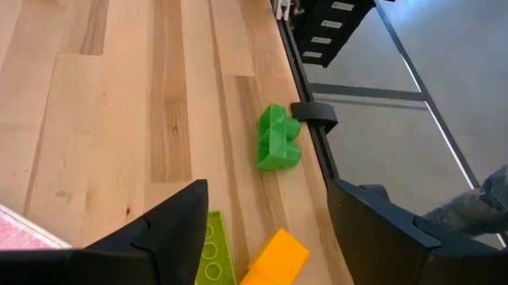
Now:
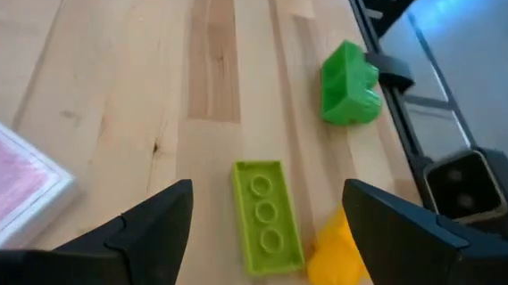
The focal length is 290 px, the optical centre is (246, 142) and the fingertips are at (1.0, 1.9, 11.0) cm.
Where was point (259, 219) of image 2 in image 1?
[204, 257]
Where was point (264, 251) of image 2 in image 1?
[208, 279]
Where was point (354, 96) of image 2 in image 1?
[275, 153]
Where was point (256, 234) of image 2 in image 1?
[202, 267]
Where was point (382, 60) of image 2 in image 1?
[310, 108]
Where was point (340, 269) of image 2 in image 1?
out of view
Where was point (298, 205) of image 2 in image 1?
[236, 240]
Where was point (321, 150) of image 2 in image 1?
[256, 193]
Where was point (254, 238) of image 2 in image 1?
[200, 270]
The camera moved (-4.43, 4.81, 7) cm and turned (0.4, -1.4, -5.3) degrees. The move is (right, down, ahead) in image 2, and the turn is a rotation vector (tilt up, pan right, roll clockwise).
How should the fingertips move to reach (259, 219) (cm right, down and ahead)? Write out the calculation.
Match in image 1: (204, 257)
Lens distortion: small
With the camera's turn undone = (204, 257) rotated by (-0.4, 1.4, 5.3) degrees = (201, 255)
Shift in x = 201 − 259 = -58 px
Pixels from centre = 201 − 246 = -45 px
Depth = (focal length × move right − pixels from centre × move ahead) / shift = (290 × (-4.43) − (-45) × 7) / (-58) = (-1284.7 − (-315)) / (-58) = -969.7 / (-58) = 16.7 cm
Right of the camera = (x − centre x) × depth / focal length = (259 − 246) × 16.7 / 290 = 0.7 cm
Down from the camera = (y − centre y) × depth / focal length = (219 − 142) × 16.7 / 290 = 4.4 cm
Offset = (right, down, depth) − fingertips = (0.7, 4.4, 16.7) − (1.0, 1.9, 11.0) = (-0.3, 2.5, 5.7) cm
If I closed now, would that point be between the fingertips? no
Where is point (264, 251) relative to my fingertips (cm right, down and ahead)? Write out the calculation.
Match in image 1: (208, 279)
Lens distortion: small
With the camera's turn undone = (208, 279) rotated by (-0.4, 1.4, 5.3) degrees = (202, 277)
Shift in x = 202 − 264 = -62 px
Pixels from centre = 202 − 246 = -44 px
Depth = (focal length × move right − pixels from centre × move ahead) / shift = (290 × (-4.43) − (-44) × 7) / (-62) = (-1284.7 − (-308)) / (-62) = -976.7 / (-62) = 15.8 cm
Right of the camera = (x − centre x) × depth / focal length = (264 − 246) × 15.8 / 290 = 1.0 cm
Down from the camera = (y − centre y) × depth / focal length = (251 − 142) × 15.8 / 290 = 5.9 cm
Offset = (right, down, depth) − fingertips = (1.0, 5.9, 15.8) − (1.0, 1.9, 11.0) = (0.0, 4.0, 4.8) cm
If I closed now, would that point be between the fingertips? no
